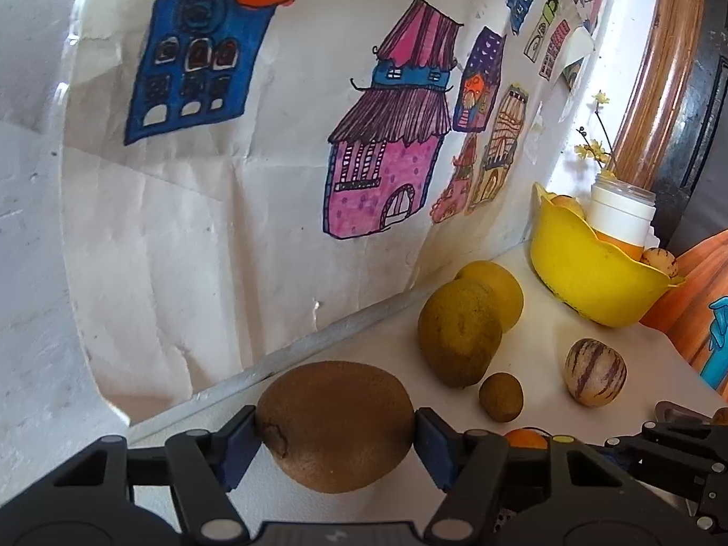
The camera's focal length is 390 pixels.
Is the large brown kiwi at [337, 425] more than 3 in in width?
No

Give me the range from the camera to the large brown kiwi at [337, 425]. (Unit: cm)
12.4 cm

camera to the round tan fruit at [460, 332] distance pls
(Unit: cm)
21.2 cm

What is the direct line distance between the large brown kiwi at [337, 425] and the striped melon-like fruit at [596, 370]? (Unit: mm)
213 mm

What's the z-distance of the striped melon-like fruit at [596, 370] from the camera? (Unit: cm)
23.2 cm

